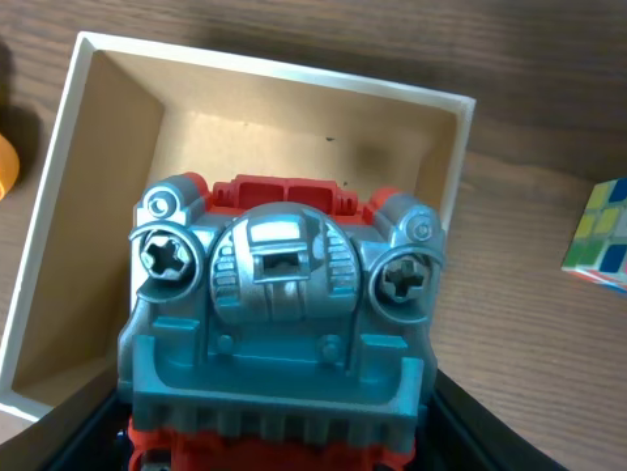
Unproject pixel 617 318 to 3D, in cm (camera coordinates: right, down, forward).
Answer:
(17.8, 4.9, 26.9)

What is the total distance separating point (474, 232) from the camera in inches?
10.88

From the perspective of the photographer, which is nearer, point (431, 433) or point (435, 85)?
point (431, 433)

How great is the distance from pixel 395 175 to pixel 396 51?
8.3cm

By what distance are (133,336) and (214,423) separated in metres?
0.020

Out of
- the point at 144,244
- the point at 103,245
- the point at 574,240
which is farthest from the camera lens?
the point at 574,240

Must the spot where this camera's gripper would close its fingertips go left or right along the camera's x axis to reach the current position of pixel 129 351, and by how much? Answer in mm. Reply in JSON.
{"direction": "left", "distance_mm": 21}

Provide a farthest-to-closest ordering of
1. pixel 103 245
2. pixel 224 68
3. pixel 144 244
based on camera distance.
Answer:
pixel 103 245
pixel 224 68
pixel 144 244

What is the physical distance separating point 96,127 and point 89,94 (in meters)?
0.018

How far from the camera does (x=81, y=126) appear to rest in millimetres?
194

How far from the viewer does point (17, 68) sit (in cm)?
30.1

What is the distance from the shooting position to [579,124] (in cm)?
27.6

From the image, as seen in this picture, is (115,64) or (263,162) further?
(263,162)

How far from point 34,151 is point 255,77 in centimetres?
20.8

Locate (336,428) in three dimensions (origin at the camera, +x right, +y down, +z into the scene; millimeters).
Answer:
(4, 32, 71)

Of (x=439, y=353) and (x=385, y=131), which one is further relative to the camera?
(x=439, y=353)

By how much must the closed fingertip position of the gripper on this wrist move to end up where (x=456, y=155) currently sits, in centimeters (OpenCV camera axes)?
(6.8, -6.7, 8.4)

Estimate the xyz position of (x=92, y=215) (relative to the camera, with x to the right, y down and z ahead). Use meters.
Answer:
(-0.121, -0.011, 0.220)

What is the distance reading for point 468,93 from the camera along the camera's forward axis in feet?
0.920

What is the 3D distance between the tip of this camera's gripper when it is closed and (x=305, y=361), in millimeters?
25

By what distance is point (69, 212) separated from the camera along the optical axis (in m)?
0.200

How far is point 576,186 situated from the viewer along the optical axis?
10.78 inches

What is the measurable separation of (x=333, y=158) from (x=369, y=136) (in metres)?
0.029

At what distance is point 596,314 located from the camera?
270 millimetres

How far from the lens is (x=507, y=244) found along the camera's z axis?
27.5 cm

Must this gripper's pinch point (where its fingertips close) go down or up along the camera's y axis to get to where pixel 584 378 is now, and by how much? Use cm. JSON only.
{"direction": "down", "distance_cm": 5.1}

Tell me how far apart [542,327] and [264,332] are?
9.81 inches
